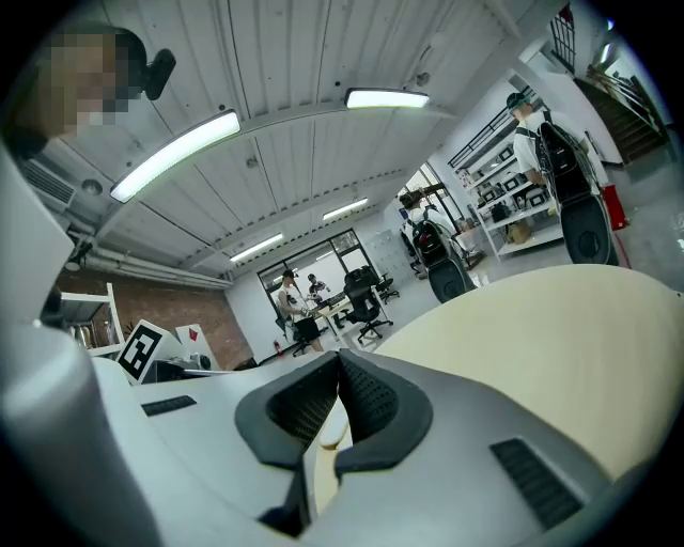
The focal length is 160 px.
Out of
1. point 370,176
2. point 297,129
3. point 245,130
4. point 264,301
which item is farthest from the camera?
point 264,301

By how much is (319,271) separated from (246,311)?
2501mm

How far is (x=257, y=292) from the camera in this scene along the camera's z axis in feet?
14.801

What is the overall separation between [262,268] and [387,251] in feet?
12.900

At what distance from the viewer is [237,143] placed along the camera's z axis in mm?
1341

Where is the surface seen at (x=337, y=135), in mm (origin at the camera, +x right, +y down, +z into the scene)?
(-13, -1956, 1945)

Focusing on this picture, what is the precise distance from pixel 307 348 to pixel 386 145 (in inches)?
190.47

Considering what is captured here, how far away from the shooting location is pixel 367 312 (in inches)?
99.10

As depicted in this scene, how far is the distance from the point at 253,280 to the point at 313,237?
7.370ft

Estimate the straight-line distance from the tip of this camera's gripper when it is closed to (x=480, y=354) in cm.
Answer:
49.6

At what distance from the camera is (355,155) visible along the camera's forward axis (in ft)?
8.452

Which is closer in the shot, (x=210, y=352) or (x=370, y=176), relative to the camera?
(x=210, y=352)

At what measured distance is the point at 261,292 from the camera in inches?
178.31

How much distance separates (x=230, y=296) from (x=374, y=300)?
425.2 cm

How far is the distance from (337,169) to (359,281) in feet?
6.963

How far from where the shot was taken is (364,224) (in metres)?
5.163

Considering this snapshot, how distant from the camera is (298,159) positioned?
209.6cm

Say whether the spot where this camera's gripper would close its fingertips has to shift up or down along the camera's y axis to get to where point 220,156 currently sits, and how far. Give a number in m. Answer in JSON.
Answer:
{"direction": "up", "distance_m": 1.338}

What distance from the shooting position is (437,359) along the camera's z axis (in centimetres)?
43.0

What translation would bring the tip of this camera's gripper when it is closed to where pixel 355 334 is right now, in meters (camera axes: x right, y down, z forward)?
(0.358, 1.273, 3.049)

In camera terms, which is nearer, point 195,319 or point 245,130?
point 245,130

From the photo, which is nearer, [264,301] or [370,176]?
[370,176]

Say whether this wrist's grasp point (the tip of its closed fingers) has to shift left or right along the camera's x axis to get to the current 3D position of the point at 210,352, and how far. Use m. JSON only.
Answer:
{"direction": "left", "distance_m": 1.933}

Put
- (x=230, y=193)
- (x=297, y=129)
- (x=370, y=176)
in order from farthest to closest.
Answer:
(x=370, y=176), (x=230, y=193), (x=297, y=129)

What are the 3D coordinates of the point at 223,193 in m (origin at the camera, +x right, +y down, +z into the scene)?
(-1.622, -1.084, 1.895)

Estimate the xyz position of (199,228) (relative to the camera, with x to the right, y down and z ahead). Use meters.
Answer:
(-2.312, -0.700, 2.166)

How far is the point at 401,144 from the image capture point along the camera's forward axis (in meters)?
2.753
